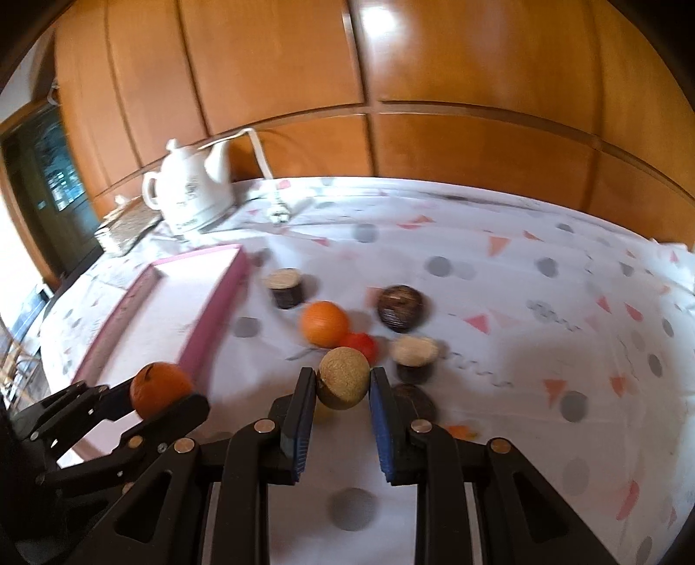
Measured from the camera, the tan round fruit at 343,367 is 4.5 inches away.
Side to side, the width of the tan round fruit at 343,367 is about 0.9 inches.
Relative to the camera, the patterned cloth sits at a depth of 8.0 inches.
